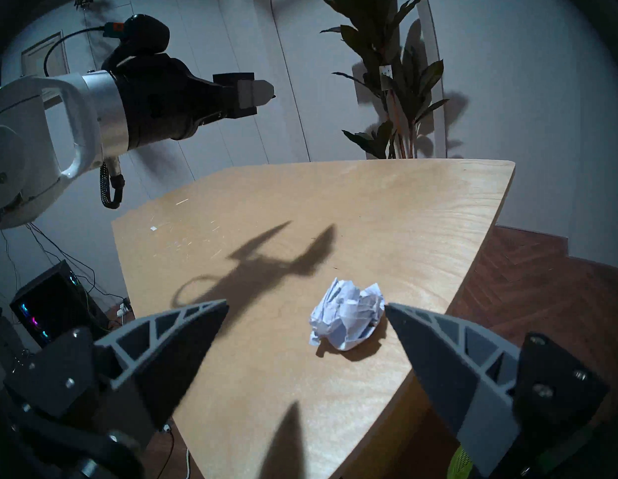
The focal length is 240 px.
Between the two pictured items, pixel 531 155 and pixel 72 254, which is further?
pixel 72 254

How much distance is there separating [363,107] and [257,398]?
1.755 meters

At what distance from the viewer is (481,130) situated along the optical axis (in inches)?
50.30

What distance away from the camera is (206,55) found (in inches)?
74.07

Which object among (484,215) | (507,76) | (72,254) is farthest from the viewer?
(72,254)

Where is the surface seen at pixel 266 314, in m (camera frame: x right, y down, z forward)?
(-0.040, 0.073, 0.230)

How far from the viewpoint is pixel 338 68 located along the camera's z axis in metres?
1.695

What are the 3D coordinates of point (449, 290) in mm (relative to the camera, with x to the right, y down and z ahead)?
(118, 44, 196)

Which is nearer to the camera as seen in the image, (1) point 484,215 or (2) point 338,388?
(2) point 338,388

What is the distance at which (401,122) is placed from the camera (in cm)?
137.3

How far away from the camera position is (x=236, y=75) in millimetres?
198

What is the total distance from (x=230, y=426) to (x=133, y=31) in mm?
310

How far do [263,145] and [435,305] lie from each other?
259.9cm

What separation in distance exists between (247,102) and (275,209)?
0.274m

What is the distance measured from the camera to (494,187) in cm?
32.7

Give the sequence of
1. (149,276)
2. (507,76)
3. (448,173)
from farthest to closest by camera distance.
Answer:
1. (507,76)
2. (448,173)
3. (149,276)

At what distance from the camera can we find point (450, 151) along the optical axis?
147.4cm

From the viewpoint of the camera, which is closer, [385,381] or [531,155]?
[385,381]

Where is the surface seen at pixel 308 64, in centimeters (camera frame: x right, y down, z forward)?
(0.0, -144.6, 185.0)

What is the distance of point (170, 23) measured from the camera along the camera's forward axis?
5.214ft

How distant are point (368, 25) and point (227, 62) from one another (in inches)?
62.50

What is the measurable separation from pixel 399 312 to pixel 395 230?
0.210 m

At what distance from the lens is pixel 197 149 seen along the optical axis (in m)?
2.041
